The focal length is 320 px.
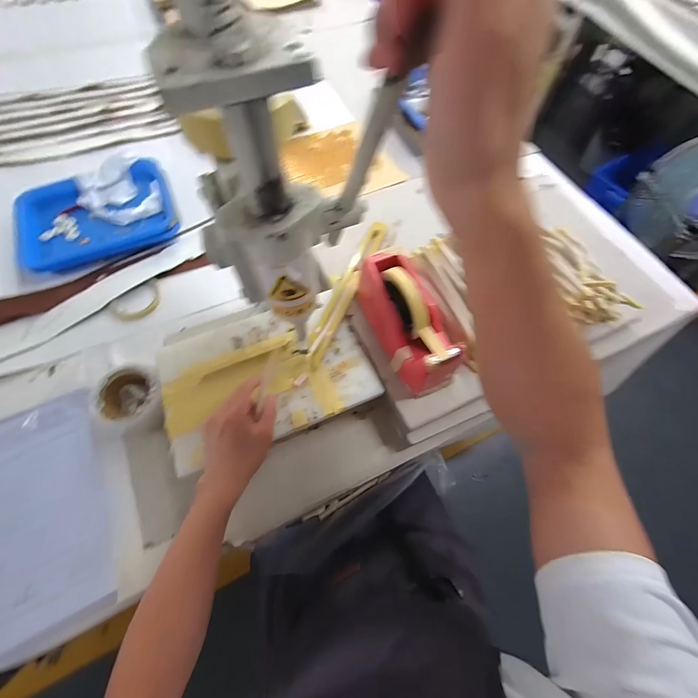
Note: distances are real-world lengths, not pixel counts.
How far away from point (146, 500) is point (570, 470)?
1.671ft

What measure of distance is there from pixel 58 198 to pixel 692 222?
1.786 metres

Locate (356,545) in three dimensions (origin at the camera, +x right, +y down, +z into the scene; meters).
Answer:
(0.012, 0.340, 0.558)

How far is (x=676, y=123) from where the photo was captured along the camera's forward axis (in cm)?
145.1

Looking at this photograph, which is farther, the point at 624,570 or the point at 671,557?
the point at 671,557

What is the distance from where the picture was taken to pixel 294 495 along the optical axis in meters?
0.480

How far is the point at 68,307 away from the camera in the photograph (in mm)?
572

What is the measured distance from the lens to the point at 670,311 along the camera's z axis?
1.882 feet

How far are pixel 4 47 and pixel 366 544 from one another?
1.503 m

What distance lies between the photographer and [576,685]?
20.4 centimetres

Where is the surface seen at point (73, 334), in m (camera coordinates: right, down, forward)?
(-0.478, -0.026, 0.558)

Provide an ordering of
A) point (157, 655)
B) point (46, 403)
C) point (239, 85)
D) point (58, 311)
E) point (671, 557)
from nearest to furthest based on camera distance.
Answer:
point (239, 85) < point (157, 655) < point (46, 403) < point (58, 311) < point (671, 557)

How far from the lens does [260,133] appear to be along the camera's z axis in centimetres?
19.3

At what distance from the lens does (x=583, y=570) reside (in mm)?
210

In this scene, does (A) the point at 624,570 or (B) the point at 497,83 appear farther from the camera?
(A) the point at 624,570

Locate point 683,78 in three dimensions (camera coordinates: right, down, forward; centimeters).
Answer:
(129.8, -105.0, 124.7)

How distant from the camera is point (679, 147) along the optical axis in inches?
44.25

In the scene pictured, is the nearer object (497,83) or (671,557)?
(497,83)

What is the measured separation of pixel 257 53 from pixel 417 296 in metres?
0.287

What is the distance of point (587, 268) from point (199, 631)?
67.7cm

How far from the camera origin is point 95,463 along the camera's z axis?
47.6 centimetres

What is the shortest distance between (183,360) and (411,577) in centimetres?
46.5

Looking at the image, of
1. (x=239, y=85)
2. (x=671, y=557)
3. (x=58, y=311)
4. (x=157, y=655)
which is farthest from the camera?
(x=671, y=557)
